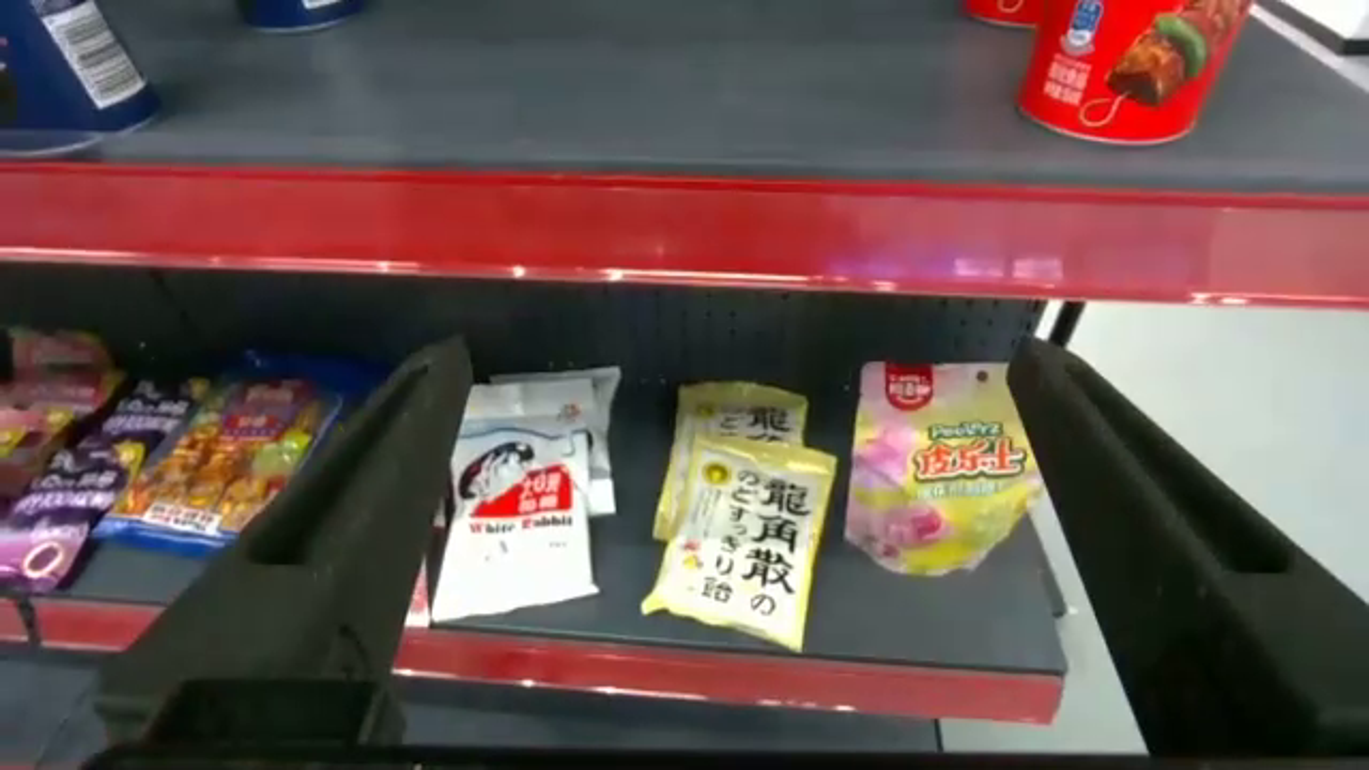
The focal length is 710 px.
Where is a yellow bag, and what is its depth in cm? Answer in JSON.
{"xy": [734, 580], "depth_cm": 58.8}
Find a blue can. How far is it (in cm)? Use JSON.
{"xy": [78, 95], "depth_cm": 27.6}
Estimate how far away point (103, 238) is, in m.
0.288
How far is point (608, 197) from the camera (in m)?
0.263
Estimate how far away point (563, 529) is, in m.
0.618
